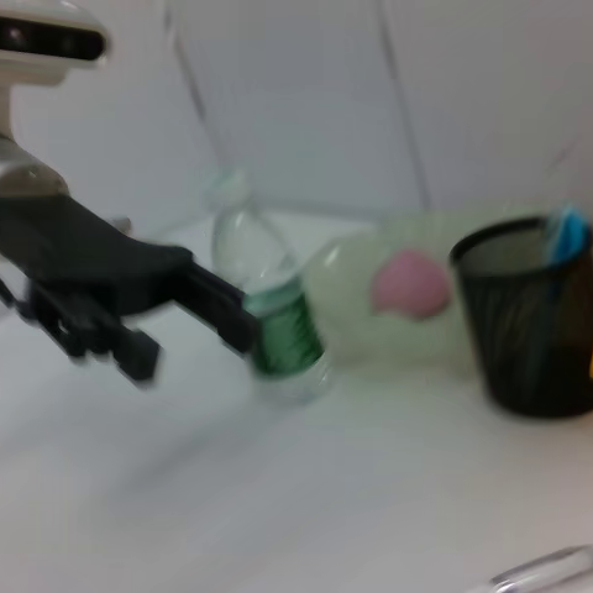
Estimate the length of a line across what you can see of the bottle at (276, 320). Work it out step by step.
True span ≈ 17.2 cm
Endpoints: (222, 176), (306, 399)
Apparent span = √((306 − 222)² + (399 − 176)²) = 238 px
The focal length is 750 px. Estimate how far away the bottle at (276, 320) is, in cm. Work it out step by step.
Depth = focal length × true span / apparent span = 750 × 17.2 / 238 = 54.2 cm
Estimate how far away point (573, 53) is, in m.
0.588
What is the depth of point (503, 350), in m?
0.444
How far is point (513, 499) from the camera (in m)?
0.402
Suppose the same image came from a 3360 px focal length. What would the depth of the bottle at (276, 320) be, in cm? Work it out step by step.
Depth = focal length × true span / apparent span = 3360 × 17.2 / 238 = 242.8 cm
